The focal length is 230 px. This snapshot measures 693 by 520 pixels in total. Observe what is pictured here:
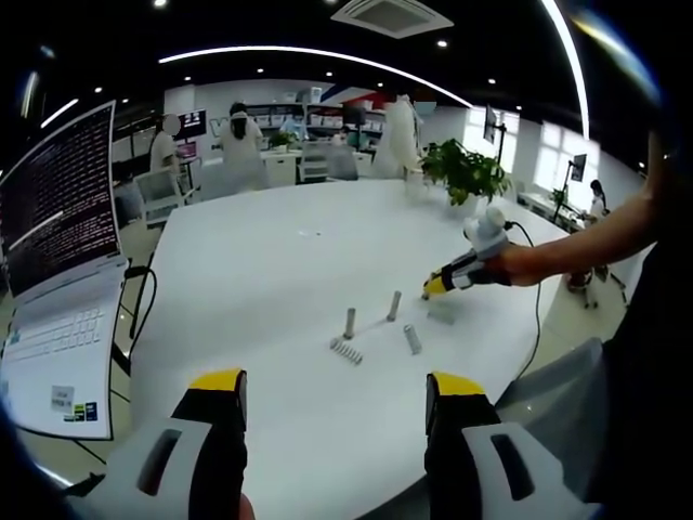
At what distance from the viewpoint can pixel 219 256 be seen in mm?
530

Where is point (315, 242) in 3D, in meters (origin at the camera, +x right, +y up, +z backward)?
(-0.069, 0.077, -0.612)

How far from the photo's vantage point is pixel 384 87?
4.742 m

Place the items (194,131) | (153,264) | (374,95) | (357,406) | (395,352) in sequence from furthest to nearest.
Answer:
(374,95), (194,131), (153,264), (395,352), (357,406)

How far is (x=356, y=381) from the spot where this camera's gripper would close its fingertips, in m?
0.194

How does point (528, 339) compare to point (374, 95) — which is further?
point (374, 95)

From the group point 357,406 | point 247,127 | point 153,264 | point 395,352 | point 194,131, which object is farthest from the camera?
point 194,131

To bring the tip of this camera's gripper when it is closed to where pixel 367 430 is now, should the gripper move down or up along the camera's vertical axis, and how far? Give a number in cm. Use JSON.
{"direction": "down", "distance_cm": 13.4}

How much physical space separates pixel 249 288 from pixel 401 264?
350 millimetres

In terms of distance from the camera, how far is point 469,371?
11.58 inches

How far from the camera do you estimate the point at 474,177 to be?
0.727 metres

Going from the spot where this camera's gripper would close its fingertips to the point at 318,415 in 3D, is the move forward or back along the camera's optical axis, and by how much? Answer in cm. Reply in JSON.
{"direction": "forward", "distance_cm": 12.5}

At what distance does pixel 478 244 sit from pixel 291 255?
41.2 centimetres

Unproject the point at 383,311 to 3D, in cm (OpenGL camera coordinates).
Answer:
(7.7, -7.4, -40.5)

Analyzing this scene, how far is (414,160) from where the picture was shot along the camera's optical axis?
1.398 m

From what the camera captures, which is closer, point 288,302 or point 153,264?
point 288,302

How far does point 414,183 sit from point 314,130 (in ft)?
15.667

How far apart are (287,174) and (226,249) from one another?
259.0cm

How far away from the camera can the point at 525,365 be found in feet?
0.939

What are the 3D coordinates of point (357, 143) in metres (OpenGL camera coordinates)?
(0.319, 2.415, -3.877)

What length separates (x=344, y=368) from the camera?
0.302 meters

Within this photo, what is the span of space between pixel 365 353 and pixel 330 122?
5.880m

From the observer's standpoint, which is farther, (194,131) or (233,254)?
(194,131)

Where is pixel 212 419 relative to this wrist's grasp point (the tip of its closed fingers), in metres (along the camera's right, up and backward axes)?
(-0.048, 0.006, 0.057)

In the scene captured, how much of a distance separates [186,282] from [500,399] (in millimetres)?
646

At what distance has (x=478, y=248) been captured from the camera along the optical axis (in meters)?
0.327

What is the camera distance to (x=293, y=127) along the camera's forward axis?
4119 millimetres
